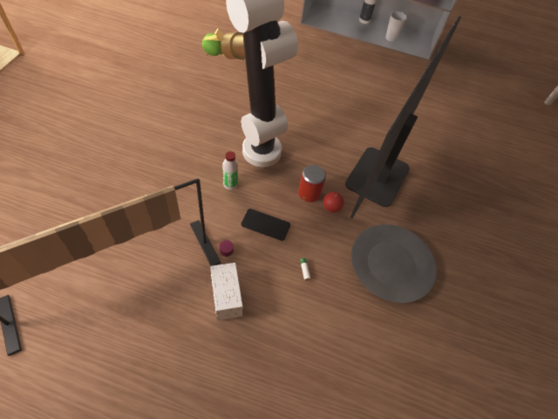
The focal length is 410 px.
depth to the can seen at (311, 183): 1.27 m
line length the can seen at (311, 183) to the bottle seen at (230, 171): 0.25 m
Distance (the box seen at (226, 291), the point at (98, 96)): 0.94 m
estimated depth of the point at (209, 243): 1.22 m
